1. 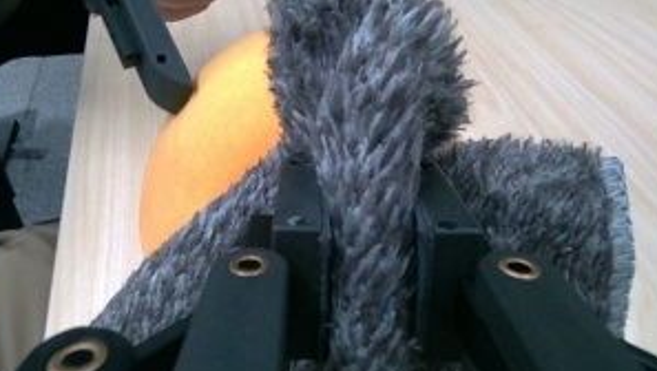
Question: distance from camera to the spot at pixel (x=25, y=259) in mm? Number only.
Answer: 329

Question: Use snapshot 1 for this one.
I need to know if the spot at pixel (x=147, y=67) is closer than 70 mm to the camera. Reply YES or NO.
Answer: NO

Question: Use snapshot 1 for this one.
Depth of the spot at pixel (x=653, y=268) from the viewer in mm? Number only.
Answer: 216

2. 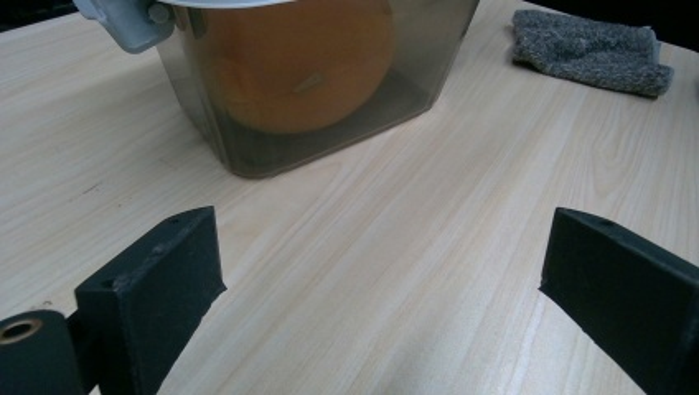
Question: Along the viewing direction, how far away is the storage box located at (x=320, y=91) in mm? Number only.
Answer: 218

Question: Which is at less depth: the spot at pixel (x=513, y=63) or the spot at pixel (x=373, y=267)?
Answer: spot at pixel (x=373, y=267)

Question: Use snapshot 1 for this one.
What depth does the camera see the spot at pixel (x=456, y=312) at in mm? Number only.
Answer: 74

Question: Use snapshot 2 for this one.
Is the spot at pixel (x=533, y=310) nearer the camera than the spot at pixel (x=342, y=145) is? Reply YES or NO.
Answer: YES

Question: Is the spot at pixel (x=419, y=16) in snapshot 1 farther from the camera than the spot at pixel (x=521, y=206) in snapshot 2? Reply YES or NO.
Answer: NO

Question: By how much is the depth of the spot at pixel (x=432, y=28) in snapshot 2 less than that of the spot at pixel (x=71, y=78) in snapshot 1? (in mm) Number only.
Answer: 1271

